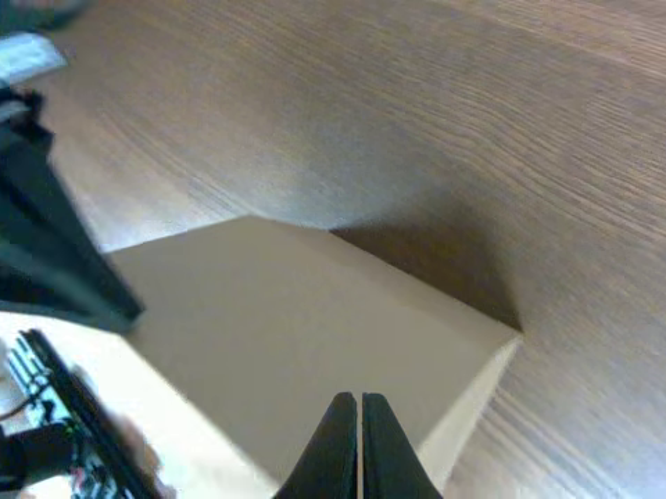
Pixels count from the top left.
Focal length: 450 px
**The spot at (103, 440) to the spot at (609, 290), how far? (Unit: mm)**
Around 577 mm.

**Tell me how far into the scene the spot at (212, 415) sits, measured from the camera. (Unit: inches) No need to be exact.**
Around 7 in.

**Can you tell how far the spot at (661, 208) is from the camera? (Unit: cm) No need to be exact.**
Around 28 cm.

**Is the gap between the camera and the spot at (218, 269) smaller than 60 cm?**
Yes.

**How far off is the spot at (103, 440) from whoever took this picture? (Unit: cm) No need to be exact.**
Around 56 cm.

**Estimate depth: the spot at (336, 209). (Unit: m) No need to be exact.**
Around 0.42 m.

